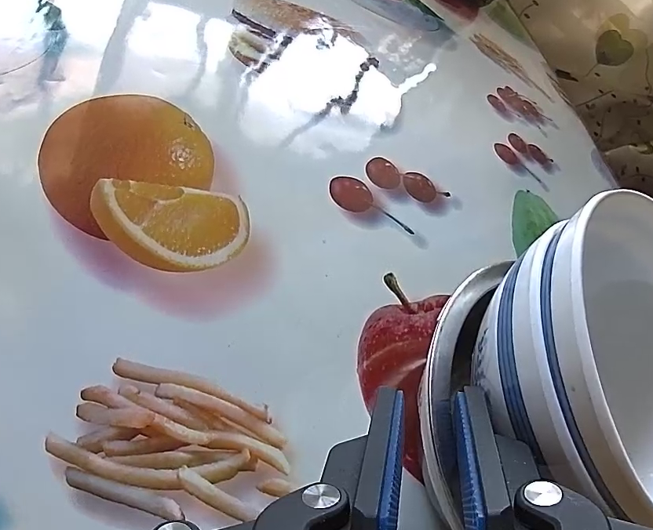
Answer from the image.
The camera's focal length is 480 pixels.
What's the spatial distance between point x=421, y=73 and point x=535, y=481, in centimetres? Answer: 26.3 centimetres
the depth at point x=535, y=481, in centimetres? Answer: 7.5 centimetres
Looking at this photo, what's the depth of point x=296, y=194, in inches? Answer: 7.3 inches
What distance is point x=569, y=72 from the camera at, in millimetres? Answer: 544 millimetres
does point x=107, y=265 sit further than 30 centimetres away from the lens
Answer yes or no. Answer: No
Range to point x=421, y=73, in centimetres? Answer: 28.3 centimetres
